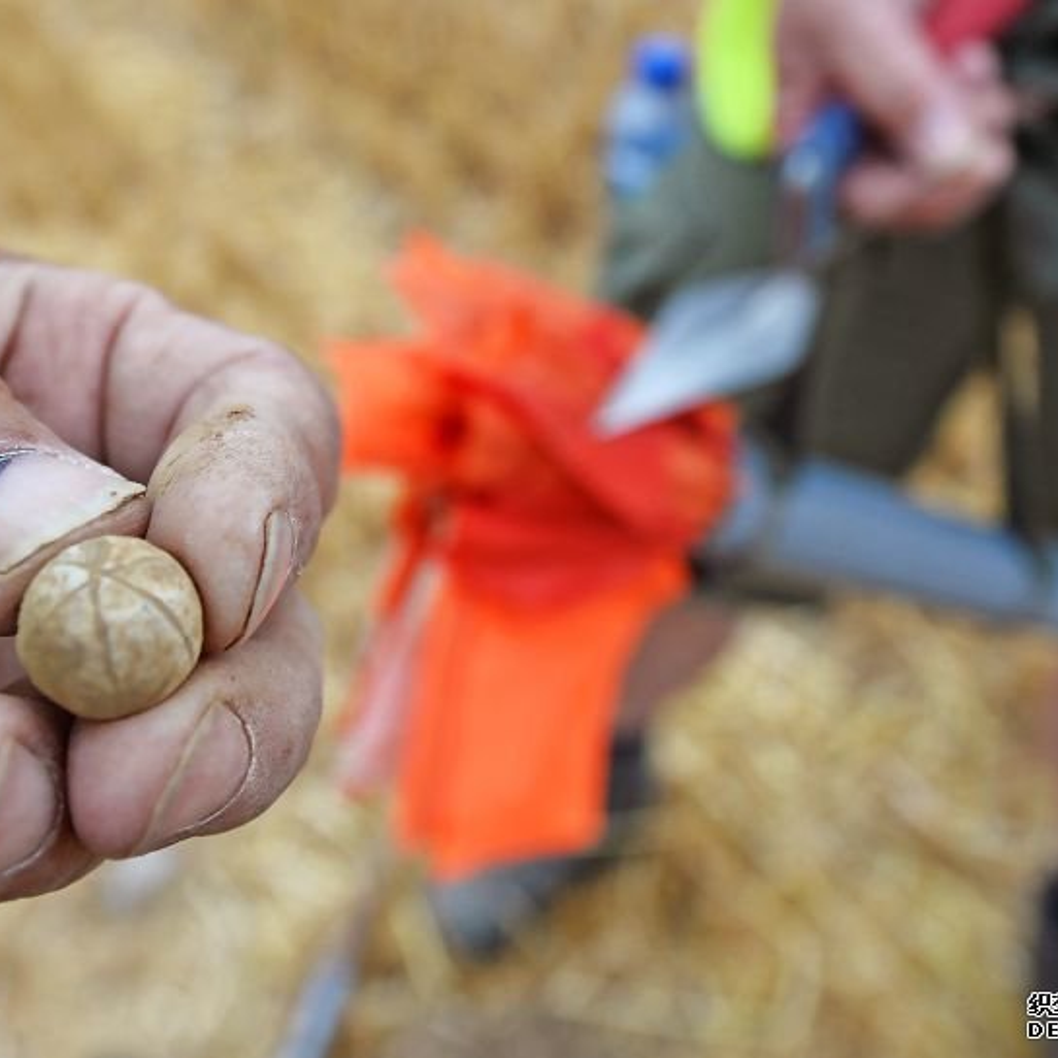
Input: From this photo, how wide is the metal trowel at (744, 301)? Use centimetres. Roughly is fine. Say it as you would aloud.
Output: Eight centimetres.
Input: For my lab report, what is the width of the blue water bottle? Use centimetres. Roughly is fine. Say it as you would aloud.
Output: Six centimetres.
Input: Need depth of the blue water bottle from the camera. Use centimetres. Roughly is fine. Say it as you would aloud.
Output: One hundred forty-one centimetres.
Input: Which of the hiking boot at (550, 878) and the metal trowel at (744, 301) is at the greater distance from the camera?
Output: The hiking boot.
